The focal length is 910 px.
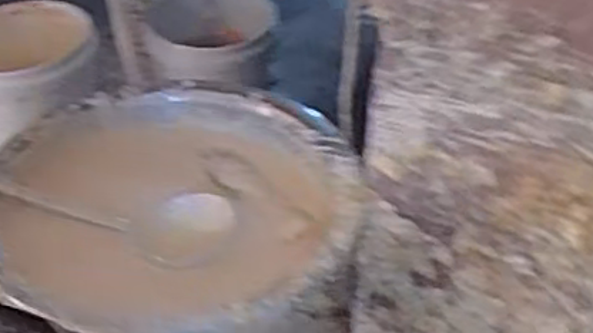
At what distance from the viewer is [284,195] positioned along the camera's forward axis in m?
1.016

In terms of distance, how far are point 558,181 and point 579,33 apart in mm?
155

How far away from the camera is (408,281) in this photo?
3.346ft

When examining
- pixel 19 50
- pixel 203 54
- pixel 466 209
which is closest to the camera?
pixel 466 209

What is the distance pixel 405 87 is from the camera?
2.884 feet

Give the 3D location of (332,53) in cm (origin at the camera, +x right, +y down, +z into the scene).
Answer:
(8.5, -26.4, 211.6)

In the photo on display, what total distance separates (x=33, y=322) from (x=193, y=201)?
0.215 meters

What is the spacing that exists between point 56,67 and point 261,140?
517mm

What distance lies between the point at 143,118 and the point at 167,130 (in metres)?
0.036

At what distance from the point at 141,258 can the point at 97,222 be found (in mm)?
68

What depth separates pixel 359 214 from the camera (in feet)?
3.235

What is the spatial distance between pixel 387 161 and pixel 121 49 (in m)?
0.960

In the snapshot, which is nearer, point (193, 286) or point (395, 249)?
point (193, 286)

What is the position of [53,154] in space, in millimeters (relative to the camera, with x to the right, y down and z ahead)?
(-275, -13, 1013)

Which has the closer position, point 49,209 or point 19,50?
point 49,209

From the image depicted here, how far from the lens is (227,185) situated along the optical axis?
1033mm

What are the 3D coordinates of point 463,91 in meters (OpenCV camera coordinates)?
(0.156, -0.070, 0.859)

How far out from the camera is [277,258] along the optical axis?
0.938 meters

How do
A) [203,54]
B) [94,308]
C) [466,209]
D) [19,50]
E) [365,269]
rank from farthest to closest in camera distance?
[203,54], [19,50], [365,269], [466,209], [94,308]

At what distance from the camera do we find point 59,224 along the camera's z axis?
3.080 ft

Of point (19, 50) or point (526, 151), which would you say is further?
point (19, 50)

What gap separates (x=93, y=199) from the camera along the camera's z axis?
0.987 meters

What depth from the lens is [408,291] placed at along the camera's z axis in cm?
103.0
